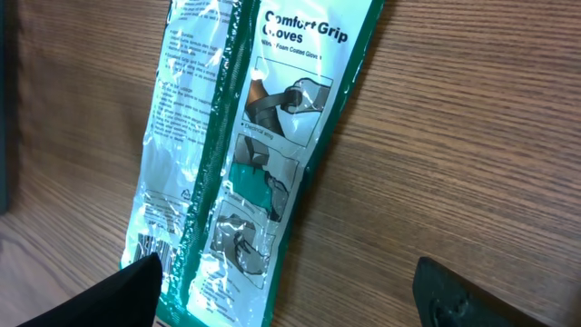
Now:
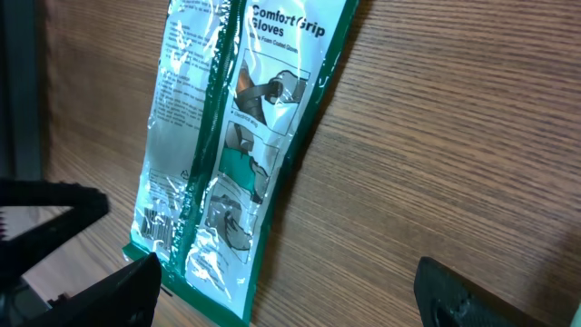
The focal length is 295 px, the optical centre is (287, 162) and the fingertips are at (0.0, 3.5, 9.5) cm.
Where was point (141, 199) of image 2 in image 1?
[134, 224]
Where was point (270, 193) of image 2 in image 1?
[289, 210]
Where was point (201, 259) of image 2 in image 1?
[206, 287]
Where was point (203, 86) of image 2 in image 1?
[209, 98]
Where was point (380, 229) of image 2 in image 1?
[411, 241]
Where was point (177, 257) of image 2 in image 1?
[177, 287]
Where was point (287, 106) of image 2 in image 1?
[308, 115]
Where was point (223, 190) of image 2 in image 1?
[231, 209]
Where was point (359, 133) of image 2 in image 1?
[384, 142]
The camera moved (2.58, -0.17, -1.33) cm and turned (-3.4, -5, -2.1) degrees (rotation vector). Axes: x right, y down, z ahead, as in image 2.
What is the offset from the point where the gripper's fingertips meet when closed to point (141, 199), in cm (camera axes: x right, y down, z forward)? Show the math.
Match in image 1: (134, 224)
Lens distortion: small
Corrected for the turn = (134, 224) rotated by (3.4, 5, 2.1) degrees = (165, 199)
Disparity in x = 165 - 141 = 24 px
Pixels from centre = 165 - 287 = -122 px
Depth = (focal length * move right - pixels from centre * move ahead) / disparity = (295 * 2.58 - (-122) * (-1.33)) / 24 = (761.1 - 162.26) / 24 = 598.84 / 24 = 25.0 cm
Right of the camera = (x - centre x) * depth / focal length = (141 - 287) * 25.0 / 295 = -12.4 cm
Down from the camera = (y - centre y) * depth / focal length = (199 - 162) * 25.0 / 295 = 3.1 cm
From the fingertips = (right, down, depth) - fingertips = (-12.4, 3.1, 25.0) - (0.0, 3.5, 9.5) = (-12.4, -0.4, 15.5) cm
Would the fingertips close on that exact spot? no
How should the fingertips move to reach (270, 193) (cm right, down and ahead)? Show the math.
Match in image 1: (289, 210)
Lens distortion: small
Corrected for the turn = (289, 210) rotated by (3.4, 5, 2.1) degrees = (313, 193)
Disparity in x = 313 - 270 = 43 px
Pixels from centre = 313 - 287 = 26 px
Depth = (focal length * move right - pixels from centre * move ahead) / disparity = (295 * 2.58 - 26 * (-1.33)) / 43 = (761.1 - (-34.58)) / 43 = 795.68 / 43 = 18.5 cm
Right of the camera = (x - centre x) * depth / focal length = (270 - 287) * 18.5 / 295 = -1.1 cm
Down from the camera = (y - centre y) * depth / focal length = (193 - 162) * 18.5 / 295 = 1.9 cm
From the fingertips = (right, down, depth) - fingertips = (-1.1, 1.9, 18.5) - (0.0, 3.5, 9.5) = (-1.1, -1.6, 9.0) cm
Would the fingertips close on that exact spot? no
